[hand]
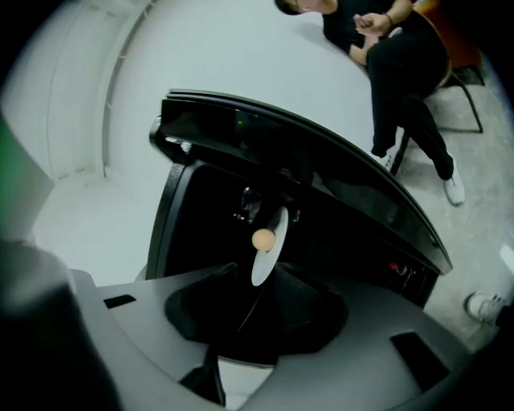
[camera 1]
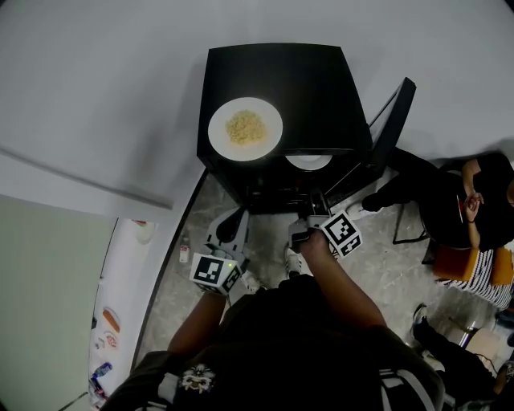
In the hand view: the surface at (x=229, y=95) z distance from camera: 7.1 cm.
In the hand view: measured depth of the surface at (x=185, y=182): 13.5 cm.
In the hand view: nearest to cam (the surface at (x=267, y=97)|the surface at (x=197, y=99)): The surface at (x=197, y=99).
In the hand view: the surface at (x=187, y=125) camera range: 8.9 cm.
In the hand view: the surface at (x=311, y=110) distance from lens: 50.2 cm.
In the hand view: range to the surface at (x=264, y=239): 20.2 cm.
